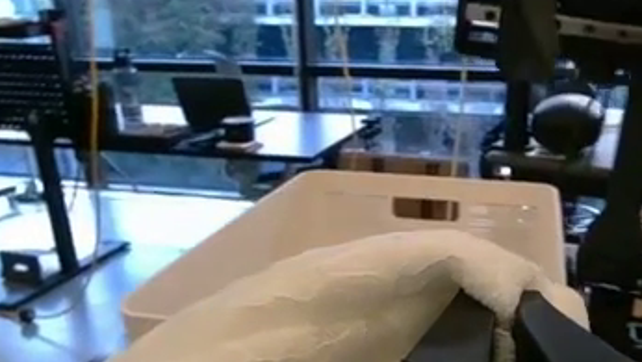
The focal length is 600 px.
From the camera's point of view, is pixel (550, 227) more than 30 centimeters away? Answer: yes
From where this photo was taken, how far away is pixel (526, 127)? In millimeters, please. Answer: about 1097 millimeters
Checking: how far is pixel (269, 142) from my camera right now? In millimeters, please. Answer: about 2324 millimeters
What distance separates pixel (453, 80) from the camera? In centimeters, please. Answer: about 336.1 centimeters
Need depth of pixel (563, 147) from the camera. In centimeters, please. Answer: about 103.1 centimeters
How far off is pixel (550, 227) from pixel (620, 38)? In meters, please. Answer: about 0.264 meters
